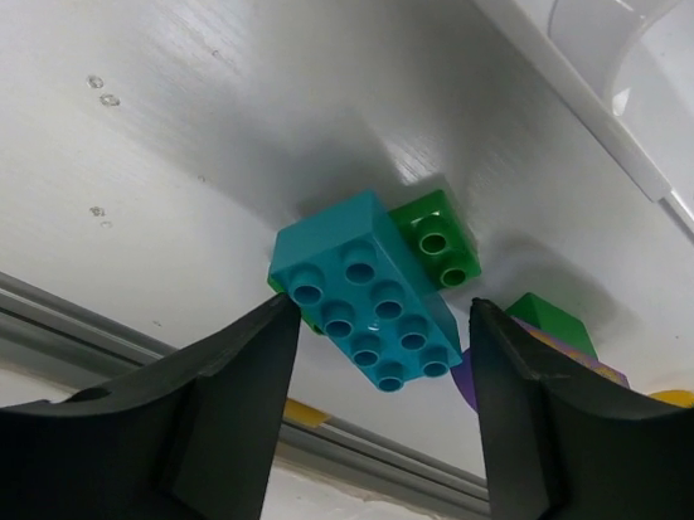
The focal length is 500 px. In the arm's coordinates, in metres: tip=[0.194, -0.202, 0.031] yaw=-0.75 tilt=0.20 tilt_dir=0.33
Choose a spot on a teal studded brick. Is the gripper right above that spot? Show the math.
Teal studded brick: pixel (362, 292)
Spot straight below the gripper: (379, 306)
Error right in the picture: about -0.004 m
Error up in the picture: about 0.014 m
Picture right, in the arm's axes = (cos(yaw), sin(yaw)) = (cos(-0.75), sin(-0.75)) = (0.732, -0.682)
Picture up, in the arm's axes = (-sin(yaw), cos(yaw)) = (0.682, 0.732)
Move = error right * picture right + error up * picture up = -0.004 * (0.732, -0.682) + 0.014 * (0.682, 0.732) = (0.007, 0.013) m
Target = tip + move = (0.194, -0.202) + (0.007, 0.013) = (0.201, -0.189) m
Distance to move = sqrt(0.007^2 + 0.013^2) = 0.015 m
Lined up (within 0.02 m)? 0.015 < 0.02, so yes
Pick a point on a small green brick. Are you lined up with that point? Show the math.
Small green brick: pixel (432, 242)
Spot straight below the gripper: (379, 306)
Error right in the picture: about 0.017 m
Error up in the picture: about 0.014 m
Picture right, in the arm's axes = (cos(yaw), sin(yaw)) = (cos(-0.75), sin(-0.75)) = (0.732, -0.682)
Picture up, in the arm's axes = (-sin(yaw), cos(yaw)) = (0.682, 0.732)
Move = error right * picture right + error up * picture up = 0.017 * (0.732, -0.682) + 0.014 * (0.682, 0.732) = (0.022, -0.001) m
Target = tip + move = (0.194, -0.202) + (0.022, -0.001) = (0.216, -0.203) m
Distance to move = sqrt(0.022^2 + (-0.001)^2) = 0.022 m
Lined up (within 0.02 m)? 0.022 >= 0.02, so no
